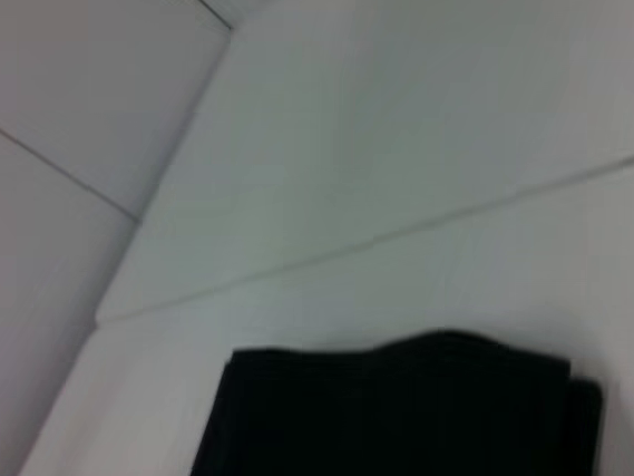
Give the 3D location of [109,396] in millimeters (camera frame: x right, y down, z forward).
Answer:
(-215, 164, 700)

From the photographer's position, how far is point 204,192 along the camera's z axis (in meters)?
0.840

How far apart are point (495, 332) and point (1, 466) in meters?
0.679

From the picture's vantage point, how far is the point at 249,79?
970 millimetres

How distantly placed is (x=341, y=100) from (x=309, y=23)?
264 mm

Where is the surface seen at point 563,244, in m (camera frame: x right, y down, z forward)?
(0.135, 0.004, 0.376)

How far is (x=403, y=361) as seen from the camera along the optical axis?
373 mm

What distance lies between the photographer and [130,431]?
620 millimetres

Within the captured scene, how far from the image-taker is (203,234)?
764mm

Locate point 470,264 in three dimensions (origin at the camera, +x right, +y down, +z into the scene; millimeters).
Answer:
(95, 17, 419)

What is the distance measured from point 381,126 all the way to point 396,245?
0.158m

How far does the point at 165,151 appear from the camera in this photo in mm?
1034

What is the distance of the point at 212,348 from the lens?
0.598m

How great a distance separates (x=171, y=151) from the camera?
1.042 meters

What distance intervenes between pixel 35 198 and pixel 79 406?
29.4cm

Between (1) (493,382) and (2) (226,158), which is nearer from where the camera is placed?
(1) (493,382)

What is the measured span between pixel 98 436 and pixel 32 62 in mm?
521

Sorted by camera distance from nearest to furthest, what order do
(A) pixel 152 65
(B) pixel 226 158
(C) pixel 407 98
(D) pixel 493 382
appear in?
1. (D) pixel 493 382
2. (C) pixel 407 98
3. (B) pixel 226 158
4. (A) pixel 152 65

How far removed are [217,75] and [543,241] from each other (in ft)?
2.690

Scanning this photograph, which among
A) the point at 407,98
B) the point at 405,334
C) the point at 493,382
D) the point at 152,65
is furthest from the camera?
the point at 152,65

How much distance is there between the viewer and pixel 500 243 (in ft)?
1.346

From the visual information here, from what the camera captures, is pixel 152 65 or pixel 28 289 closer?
pixel 28 289

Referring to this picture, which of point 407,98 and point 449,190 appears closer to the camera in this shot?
point 449,190
